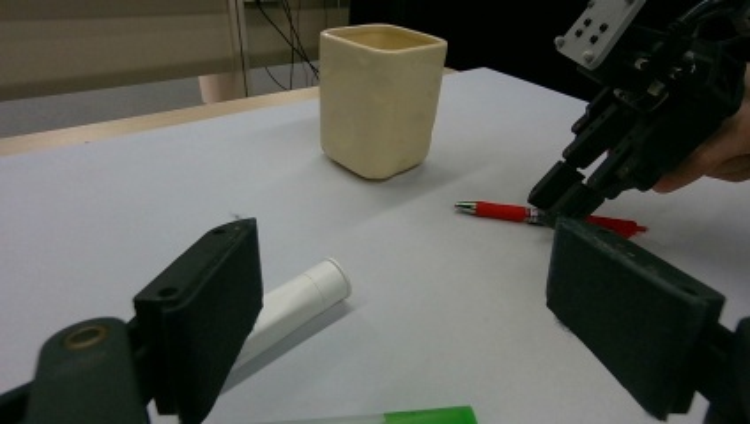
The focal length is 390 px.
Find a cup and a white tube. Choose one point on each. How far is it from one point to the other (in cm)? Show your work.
Cup: at (381, 64), depth: about 27.0 cm
White tube: at (315, 288), depth: about 20.7 cm
Offset across the image: about 15.0 cm
Depth offset = 27.0 - 20.7 = 6.3 cm
Distance = sqrt(offset across the image^2 + depth offset^2) = sqrt(15.0^2 + 6.3^2) = 16.3 cm
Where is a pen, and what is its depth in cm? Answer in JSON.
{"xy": [508, 212], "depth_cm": 30.3}
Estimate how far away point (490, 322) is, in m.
0.223
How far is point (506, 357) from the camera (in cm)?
20.5
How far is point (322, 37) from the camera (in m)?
0.296
